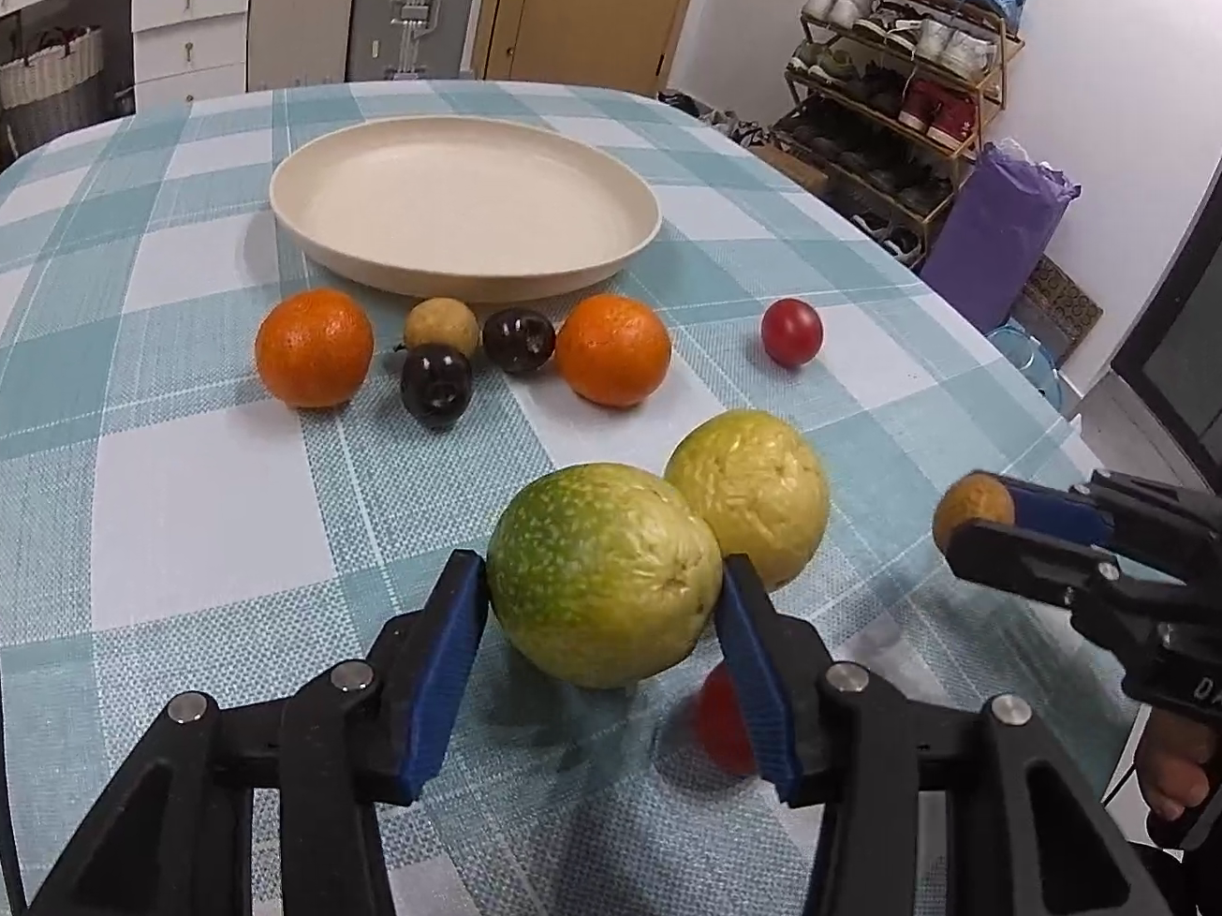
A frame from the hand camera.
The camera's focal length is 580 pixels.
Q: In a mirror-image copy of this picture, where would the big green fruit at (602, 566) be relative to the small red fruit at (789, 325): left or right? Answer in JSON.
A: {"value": "right"}
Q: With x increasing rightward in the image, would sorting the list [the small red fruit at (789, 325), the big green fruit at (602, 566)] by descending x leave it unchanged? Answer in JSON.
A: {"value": "yes"}
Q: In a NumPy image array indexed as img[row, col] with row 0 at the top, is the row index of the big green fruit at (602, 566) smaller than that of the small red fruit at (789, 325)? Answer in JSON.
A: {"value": "no"}
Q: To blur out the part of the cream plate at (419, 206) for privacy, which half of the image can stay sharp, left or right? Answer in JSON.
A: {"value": "right"}
